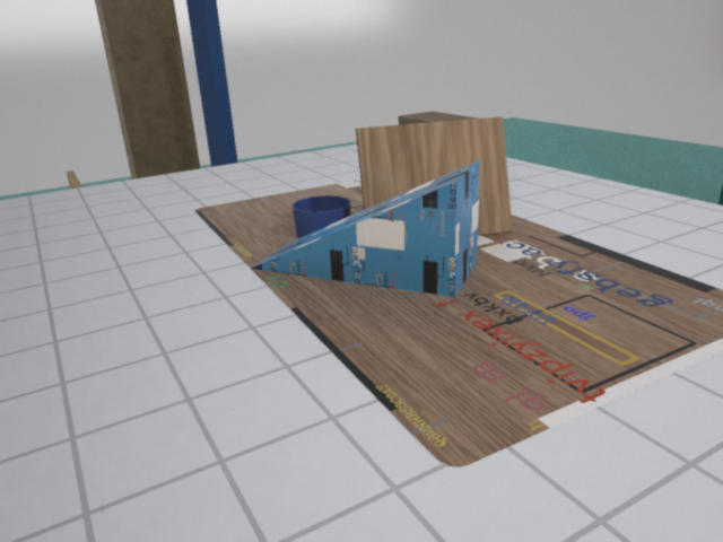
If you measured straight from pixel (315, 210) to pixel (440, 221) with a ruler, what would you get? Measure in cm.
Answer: 20cm
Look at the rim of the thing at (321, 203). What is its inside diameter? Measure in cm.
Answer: 5cm
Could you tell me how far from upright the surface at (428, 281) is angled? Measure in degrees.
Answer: 0°
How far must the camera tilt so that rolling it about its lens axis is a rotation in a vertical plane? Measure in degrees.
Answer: 23°
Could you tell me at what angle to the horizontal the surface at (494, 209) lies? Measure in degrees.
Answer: 71°
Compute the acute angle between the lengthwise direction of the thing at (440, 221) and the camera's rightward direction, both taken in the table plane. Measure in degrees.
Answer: 24°
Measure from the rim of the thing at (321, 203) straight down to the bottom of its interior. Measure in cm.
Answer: 2cm
